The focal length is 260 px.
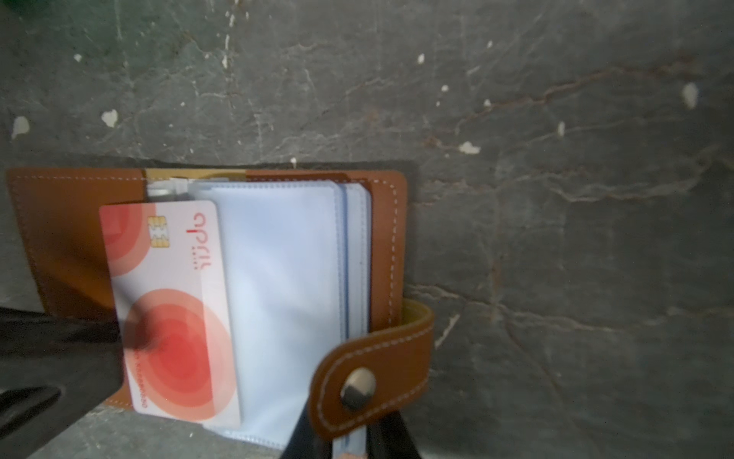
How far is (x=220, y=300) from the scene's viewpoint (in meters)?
0.097

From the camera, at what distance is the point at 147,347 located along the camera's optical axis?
10.7cm

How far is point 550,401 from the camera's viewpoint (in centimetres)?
8.9

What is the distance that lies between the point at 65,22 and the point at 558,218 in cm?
20.4

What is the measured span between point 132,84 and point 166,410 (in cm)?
12.8

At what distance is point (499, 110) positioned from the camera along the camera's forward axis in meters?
0.081

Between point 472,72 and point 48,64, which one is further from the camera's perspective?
point 48,64

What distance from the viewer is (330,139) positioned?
9.2 cm

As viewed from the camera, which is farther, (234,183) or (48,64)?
(48,64)

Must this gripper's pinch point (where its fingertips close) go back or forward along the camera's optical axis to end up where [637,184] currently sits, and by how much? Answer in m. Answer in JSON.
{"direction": "back", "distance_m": 0.018}

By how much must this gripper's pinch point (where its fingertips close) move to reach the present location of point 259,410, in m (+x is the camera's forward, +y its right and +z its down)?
(0.007, -0.035, 0.016)

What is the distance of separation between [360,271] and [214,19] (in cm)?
10.2

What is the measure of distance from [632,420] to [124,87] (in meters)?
0.219

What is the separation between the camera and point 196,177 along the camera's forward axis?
0.101 metres

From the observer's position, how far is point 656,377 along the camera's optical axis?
0.082m

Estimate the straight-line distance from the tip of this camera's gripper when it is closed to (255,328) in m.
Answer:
0.038

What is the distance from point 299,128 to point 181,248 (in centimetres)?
6.1

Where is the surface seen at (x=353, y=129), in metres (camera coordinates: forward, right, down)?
(0.091, 0.001, -0.033)

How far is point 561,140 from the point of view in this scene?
0.260 ft

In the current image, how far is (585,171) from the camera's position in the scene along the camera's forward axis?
79 mm

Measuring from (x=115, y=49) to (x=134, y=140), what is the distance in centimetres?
3.4

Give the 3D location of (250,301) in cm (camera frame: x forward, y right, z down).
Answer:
(9.4, -3.7, 2.5)

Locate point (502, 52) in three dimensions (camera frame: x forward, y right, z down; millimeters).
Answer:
(79, 47, -52)

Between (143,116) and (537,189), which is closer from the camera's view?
(537,189)

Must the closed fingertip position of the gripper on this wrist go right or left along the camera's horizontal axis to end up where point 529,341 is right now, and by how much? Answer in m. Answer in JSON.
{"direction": "right", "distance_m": 0.062}
